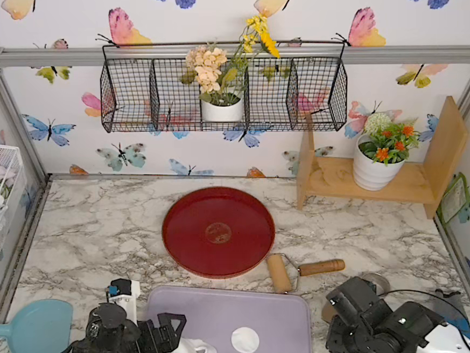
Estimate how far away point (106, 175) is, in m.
1.266
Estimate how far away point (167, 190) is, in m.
1.208
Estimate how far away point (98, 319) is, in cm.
61.0
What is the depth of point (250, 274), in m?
1.021
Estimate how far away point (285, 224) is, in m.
1.127
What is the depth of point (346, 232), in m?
1.108
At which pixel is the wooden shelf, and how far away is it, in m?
(333, 179), 1.130 m
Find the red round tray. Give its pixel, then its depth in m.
(216, 232), 1.105 m
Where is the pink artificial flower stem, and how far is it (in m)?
(0, 177), 0.772 m
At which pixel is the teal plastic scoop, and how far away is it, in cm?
(36, 331), 92.1 cm
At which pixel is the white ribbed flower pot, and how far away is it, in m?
(369, 175), 1.059 m
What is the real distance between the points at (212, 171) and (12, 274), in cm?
63.3
